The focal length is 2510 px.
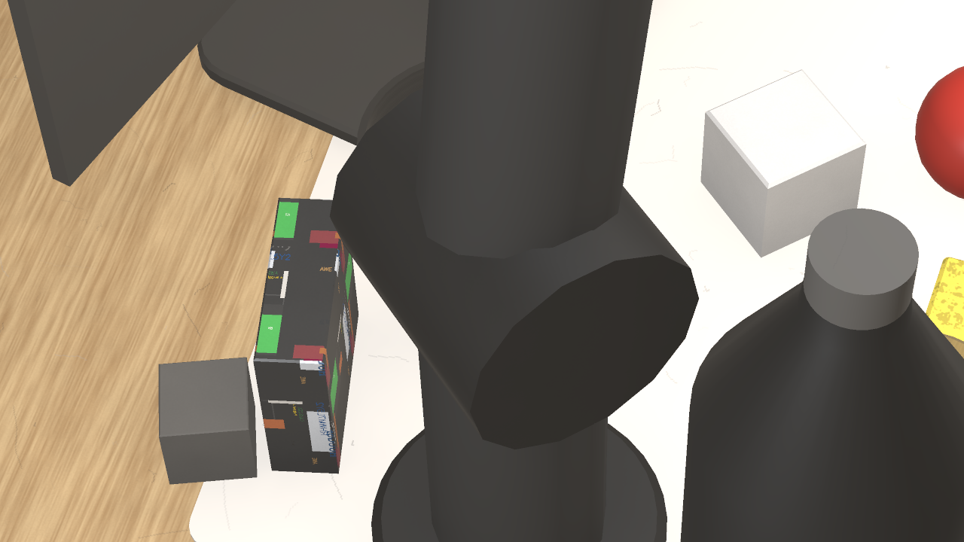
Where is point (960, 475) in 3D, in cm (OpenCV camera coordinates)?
(13.8, 5.9, 72.2)

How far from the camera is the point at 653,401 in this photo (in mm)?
1029

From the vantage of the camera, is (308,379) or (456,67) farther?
(308,379)

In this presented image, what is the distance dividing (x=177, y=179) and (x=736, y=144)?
0.820 ft

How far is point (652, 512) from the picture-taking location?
95.6cm

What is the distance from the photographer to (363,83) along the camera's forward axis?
3.699 feet

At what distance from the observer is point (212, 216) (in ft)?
3.602

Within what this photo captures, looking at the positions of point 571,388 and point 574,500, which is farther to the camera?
point 574,500

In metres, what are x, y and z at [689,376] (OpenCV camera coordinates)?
(0.086, 0.043, 1.037)

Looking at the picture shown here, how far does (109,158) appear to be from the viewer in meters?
1.120

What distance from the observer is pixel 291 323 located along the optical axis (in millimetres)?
962

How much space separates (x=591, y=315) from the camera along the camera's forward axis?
0.790 m

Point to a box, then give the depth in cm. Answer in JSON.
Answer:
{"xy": [306, 339], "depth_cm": 95.7}

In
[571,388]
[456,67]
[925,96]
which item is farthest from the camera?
[925,96]

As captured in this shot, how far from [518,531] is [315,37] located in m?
0.327

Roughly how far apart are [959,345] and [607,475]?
151 mm

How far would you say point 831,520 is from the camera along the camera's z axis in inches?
28.09

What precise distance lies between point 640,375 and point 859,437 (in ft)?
0.465
